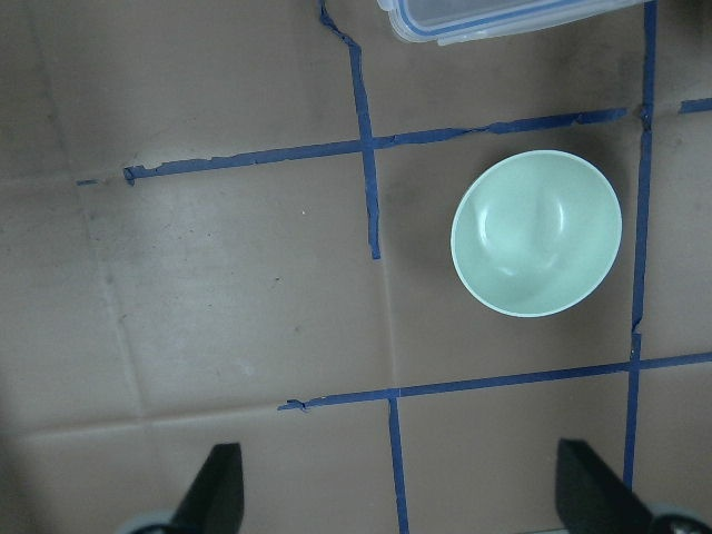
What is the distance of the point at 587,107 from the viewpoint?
429mm

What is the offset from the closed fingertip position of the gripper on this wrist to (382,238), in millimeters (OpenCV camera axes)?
(6, -82, 297)

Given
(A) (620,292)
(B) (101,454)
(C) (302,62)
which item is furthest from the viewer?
(B) (101,454)

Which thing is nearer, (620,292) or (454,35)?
(454,35)

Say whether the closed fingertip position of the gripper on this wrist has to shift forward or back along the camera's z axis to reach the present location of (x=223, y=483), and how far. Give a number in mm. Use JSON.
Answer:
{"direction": "back", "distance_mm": 35}

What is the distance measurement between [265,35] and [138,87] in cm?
11.2

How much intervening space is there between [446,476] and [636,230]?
11.97 inches

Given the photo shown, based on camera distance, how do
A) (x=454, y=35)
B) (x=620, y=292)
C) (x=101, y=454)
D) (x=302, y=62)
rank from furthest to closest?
(x=101, y=454) > (x=620, y=292) > (x=302, y=62) > (x=454, y=35)

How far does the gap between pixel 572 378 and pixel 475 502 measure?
0.167 metres

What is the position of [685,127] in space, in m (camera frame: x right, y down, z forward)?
(0.275, -0.116, 0.435)

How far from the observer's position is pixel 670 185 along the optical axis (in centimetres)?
45.0

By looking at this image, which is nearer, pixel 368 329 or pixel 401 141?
pixel 401 141

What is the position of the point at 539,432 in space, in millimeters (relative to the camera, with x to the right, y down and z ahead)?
(177, 170, 517)

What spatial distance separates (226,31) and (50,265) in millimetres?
256

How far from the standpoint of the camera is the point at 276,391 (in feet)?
1.632

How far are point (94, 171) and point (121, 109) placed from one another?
5.9 centimetres

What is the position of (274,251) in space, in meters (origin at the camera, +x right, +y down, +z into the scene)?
(-0.079, -0.010, 0.458)

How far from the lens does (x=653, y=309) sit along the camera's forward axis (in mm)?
482

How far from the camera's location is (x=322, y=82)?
1.374 ft

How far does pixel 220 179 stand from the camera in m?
0.438

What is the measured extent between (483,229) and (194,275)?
0.261 meters

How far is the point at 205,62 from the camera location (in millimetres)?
412

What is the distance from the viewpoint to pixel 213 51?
0.410m

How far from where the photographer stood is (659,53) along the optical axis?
1.372ft

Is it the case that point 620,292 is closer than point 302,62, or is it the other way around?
point 302,62

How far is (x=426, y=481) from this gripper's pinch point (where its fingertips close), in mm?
410

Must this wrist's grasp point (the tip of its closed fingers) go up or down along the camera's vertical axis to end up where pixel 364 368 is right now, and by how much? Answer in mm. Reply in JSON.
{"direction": "down", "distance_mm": 41}
